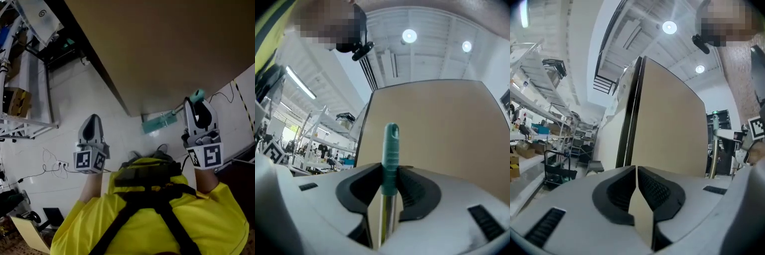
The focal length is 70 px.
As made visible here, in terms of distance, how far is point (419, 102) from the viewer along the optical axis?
362 mm

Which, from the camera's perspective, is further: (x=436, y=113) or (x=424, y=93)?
(x=424, y=93)

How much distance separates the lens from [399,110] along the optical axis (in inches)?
15.29

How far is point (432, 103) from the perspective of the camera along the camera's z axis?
0.329 m

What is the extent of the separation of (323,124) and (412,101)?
7.425 ft

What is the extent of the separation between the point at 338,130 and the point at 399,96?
2130 millimetres

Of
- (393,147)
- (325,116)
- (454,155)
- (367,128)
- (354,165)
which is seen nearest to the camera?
(393,147)

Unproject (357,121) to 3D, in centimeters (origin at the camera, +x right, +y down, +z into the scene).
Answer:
(-18.2, -4.0, 52.2)

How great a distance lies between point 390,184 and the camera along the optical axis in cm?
8.9

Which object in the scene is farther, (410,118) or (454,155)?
(410,118)

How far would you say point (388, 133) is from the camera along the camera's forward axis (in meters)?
0.098

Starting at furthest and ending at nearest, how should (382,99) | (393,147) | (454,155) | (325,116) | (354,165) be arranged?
(325,116) → (382,99) → (354,165) → (454,155) → (393,147)

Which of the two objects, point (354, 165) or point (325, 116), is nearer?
point (354, 165)

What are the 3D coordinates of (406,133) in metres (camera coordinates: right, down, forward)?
(0.104, 0.028, 0.320)

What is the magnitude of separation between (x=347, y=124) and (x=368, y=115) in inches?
66.12

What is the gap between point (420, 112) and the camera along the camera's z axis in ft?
1.102

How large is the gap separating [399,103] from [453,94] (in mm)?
324

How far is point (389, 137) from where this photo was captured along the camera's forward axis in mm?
97

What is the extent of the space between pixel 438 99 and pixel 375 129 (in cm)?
37.9

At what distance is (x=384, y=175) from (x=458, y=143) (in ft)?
1.048

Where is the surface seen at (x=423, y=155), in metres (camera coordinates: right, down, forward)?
(0.155, 0.111, 0.253)

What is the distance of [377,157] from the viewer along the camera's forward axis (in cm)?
32.4

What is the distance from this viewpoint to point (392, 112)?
0.399 meters
